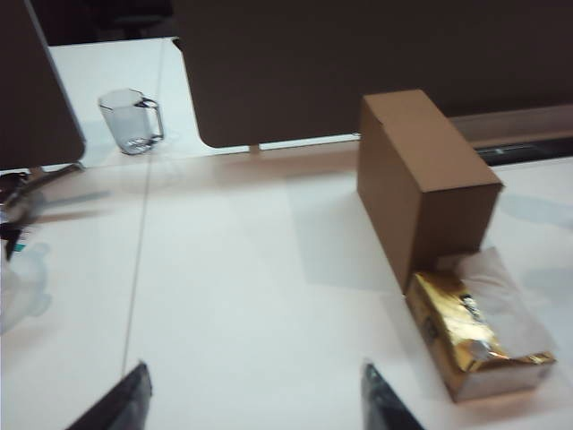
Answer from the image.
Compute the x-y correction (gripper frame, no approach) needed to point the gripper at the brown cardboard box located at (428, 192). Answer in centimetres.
It's 14.9cm right and 10.9cm down.
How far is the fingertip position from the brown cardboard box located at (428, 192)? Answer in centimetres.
That's about 37.7cm.
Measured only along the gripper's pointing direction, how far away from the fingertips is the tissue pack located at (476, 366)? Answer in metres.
0.220m from the fingertips.
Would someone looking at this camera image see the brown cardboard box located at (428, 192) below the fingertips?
No.
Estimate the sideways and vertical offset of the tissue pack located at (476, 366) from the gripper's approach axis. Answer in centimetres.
Move the gripper 18.8cm right and 24.8cm down.
